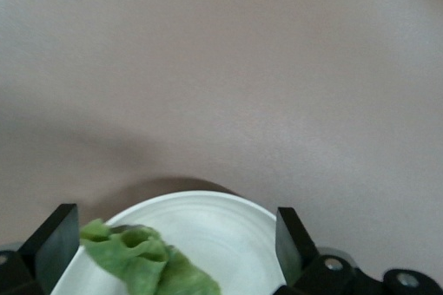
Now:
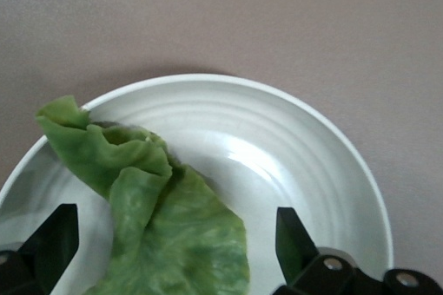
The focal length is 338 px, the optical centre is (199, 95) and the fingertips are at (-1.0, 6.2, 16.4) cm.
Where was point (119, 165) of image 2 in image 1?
[131, 257]
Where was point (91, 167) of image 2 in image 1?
[113, 261]
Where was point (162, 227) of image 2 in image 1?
out of view
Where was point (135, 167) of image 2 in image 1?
[143, 257]
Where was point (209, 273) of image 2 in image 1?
out of view
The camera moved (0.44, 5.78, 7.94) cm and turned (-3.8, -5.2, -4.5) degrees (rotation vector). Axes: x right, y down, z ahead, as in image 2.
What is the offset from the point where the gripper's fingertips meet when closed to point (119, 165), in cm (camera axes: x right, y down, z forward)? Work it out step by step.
Same point in image 1: (131, 257)
Lens distortion: small
With the camera's turn undone = (131, 257) rotated by (3.8, 5.2, 4.5) degrees = (153, 224)
Disparity in y = 224 - 165 = 59 px
Pixels from centre = 224 - 95 = 129 px
Depth = (focal length * move down - pixels from centre * move ahead) / disparity = (338 * 5.78 - 129 * 7.94) / 59 = (1953.64 - 1024.26) / 59 = 929.38 / 59 = 15.8 cm
Right of the camera = (x - centre x) * depth / focal length = (119 - 199) * 15.8 / 338 = -3.7 cm
Down from the camera = (y - centre y) * depth / focal length = (165 - 95) * 15.8 / 338 = 3.3 cm
Offset = (right, down, depth) - fingertips = (-3.7, 3.3, 15.8) - (-1.0, 6.2, 16.4) = (-2.7, -2.9, -0.6) cm
Between the fingers? no
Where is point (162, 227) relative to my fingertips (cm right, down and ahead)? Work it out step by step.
Same point in image 1: out of view, so can't triangulate
Depth by eye ≈ 16.2 cm
Right of the camera = (x - centre x) * depth / focal length = (162 - 199) * 16.2 / 338 = -1.8 cm
Down from the camera = (y - centre y) * depth / focal length = (227 - 95) * 16.2 / 338 = 6.3 cm
Offset = (right, down, depth) - fingertips = (-1.8, 6.3, 16.2) - (-1.0, 6.2, 16.4) = (-0.8, 0.1, -0.2) cm
Between the fingers? yes
